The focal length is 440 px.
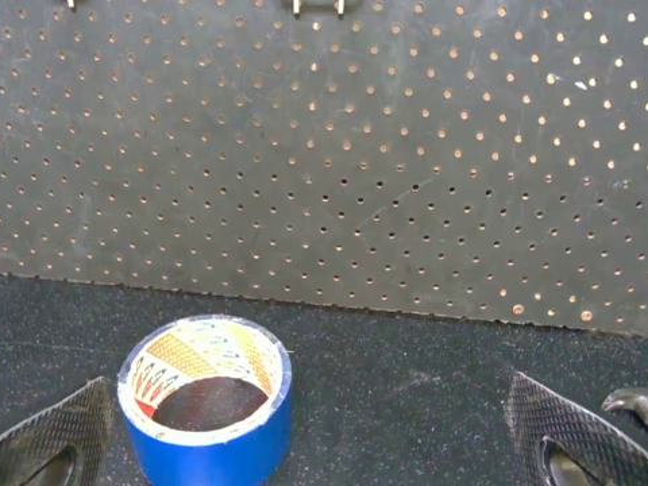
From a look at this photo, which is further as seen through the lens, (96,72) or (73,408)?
(96,72)

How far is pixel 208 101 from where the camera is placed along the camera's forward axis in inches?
12.13

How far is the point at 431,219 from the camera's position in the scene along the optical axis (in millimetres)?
323

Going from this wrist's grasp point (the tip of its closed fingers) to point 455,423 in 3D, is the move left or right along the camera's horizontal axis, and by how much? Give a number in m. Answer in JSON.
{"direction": "right", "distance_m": 0.082}

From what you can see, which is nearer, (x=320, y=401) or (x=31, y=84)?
(x=320, y=401)

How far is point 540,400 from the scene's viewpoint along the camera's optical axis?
8.7 centimetres

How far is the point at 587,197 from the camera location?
30.6cm

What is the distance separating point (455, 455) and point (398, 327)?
0.355 feet

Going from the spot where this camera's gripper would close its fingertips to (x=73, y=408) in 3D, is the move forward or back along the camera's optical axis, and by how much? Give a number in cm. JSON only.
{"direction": "back", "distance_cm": 2.0}

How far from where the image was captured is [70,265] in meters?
0.369

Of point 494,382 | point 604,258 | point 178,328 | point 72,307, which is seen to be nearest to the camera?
point 178,328

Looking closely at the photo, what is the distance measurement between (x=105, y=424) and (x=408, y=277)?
0.893ft

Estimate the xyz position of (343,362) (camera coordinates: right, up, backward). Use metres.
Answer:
(0.013, -0.083, -0.308)

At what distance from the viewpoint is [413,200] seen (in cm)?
31.9

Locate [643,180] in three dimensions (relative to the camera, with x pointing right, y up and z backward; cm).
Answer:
(21.1, 4.2, -29.8)

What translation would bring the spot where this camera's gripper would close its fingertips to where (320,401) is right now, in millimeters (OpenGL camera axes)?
(1, -69, -178)

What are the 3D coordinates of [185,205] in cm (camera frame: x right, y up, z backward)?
(-10.7, 2.9, -33.8)

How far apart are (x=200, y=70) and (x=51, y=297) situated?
0.222 metres

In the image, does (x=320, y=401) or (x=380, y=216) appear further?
(x=380, y=216)

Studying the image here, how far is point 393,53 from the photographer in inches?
11.22

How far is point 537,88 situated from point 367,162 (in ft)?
0.381

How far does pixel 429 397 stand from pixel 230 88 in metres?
0.245

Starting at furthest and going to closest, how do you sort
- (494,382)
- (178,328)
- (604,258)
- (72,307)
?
(72,307)
(604,258)
(494,382)
(178,328)

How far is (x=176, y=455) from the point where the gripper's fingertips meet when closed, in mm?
136

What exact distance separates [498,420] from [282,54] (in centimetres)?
27.0

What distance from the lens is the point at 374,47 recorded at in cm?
28.5

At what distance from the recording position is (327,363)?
30.6 centimetres
